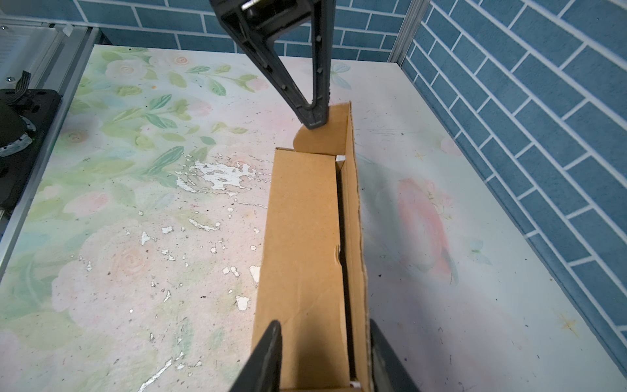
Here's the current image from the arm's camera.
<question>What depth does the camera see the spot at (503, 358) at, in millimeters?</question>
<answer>That's 284 mm.</answer>
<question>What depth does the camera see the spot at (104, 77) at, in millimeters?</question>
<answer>That's 392 mm.</answer>
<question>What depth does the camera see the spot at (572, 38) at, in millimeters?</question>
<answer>That's 337 mm.</answer>
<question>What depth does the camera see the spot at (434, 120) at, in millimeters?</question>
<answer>That's 533 mm.</answer>
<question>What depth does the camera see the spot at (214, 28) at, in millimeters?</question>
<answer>That's 509 mm.</answer>
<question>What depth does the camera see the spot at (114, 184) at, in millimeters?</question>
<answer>That's 298 mm.</answer>
